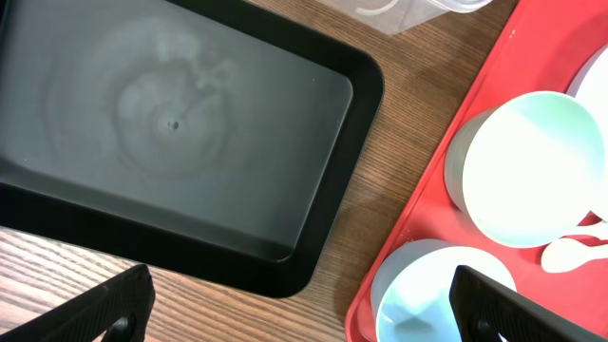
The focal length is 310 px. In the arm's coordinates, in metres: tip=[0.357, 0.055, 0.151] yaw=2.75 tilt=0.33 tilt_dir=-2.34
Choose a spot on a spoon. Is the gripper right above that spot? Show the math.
Spoon: at (566, 253)
Where the gripper would land: (278, 183)
Gap right in the picture ≈ 0.275 m
Gap up in the picture ≈ -0.071 m
Picture right, in the arm's axes = (cos(yaw), sin(yaw)) = (cos(2.75), sin(2.75)) = (-0.924, 0.382)
Picture up, in the arm's axes = (-sin(yaw), cos(yaw)) = (-0.382, -0.924)
Move = gap right · picture right + gap up · picture up = 0.275 · (-0.924, 0.382) + (-0.071) · (-0.382, -0.924) = (-0.227, 0.171) m
Goal = tip + move = (0.357, 0.055) + (-0.227, 0.171) = (0.130, 0.226) m
Distance to move = √((-0.227)² + 0.171²) = 0.284 m
Lined up (within 0.02 m)? 0.284 ≥ 0.02, so no
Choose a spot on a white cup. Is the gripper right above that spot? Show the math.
White cup: at (524, 160)
Where the gripper would land: (278, 183)
Gap right in the picture ≈ 0.219 m
Gap up in the picture ≈ 0.019 m
Picture right, in the arm's axes = (cos(yaw), sin(yaw)) = (cos(2.75), sin(2.75)) = (-0.924, 0.382)
Picture up, in the arm's axes = (-sin(yaw), cos(yaw)) = (-0.382, -0.924)
Move = gap right · picture right + gap up · picture up = 0.219 · (-0.924, 0.382) + 0.019 · (-0.382, -0.924) = (-0.210, 0.066) m
Goal = tip + move = (0.357, 0.055) + (-0.210, 0.066) = (0.147, 0.121) m
Distance to move = √((-0.210)² + 0.066²) = 0.220 m
Lined up (within 0.02 m)? 0.220 ≥ 0.02, so no
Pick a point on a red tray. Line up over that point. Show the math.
Red tray: at (554, 34)
Where the gripper would land: (278, 183)
Gap right in the picture ≈ 0.237 m
Gap up in the picture ≈ 0.127 m
Picture right, in the arm's axes = (cos(yaw), sin(yaw)) = (cos(2.75), sin(2.75)) = (-0.924, 0.382)
Picture up, in the arm's axes = (-sin(yaw), cos(yaw)) = (-0.382, -0.924)
Move = gap right · picture right + gap up · picture up = 0.237 · (-0.924, 0.382) + 0.127 · (-0.382, -0.924) = (-0.268, -0.027) m
Goal = tip + move = (0.357, 0.055) + (-0.268, -0.027) = (0.089, 0.028) m
Distance to move = √((-0.268)² + (-0.027)²) = 0.269 m
Lined up before the move (within 0.02 m)? 0.269 ≥ 0.02, so no
